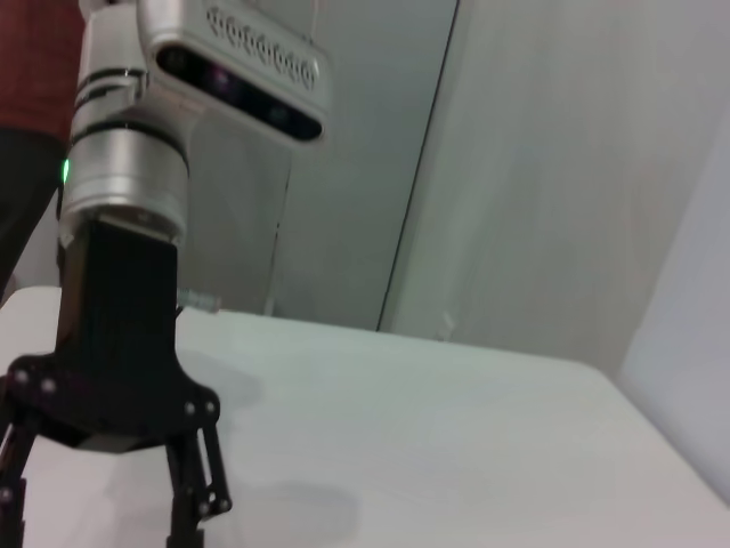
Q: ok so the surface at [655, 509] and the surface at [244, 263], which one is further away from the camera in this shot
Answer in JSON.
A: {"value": "surface at [244, 263]"}
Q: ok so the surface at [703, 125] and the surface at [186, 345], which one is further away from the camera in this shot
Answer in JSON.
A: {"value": "surface at [703, 125]"}
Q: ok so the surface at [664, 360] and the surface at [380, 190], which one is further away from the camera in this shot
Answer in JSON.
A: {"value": "surface at [380, 190]"}
